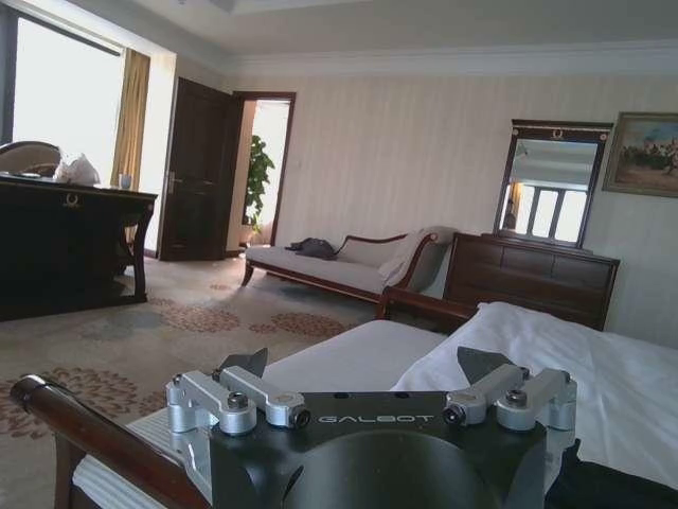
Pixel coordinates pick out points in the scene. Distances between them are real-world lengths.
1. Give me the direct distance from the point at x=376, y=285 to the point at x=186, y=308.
~1.48 meters
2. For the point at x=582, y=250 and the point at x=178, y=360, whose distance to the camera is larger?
The point at x=582, y=250
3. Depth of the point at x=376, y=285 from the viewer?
~3.41 meters
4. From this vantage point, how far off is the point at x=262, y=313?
~3.21 meters
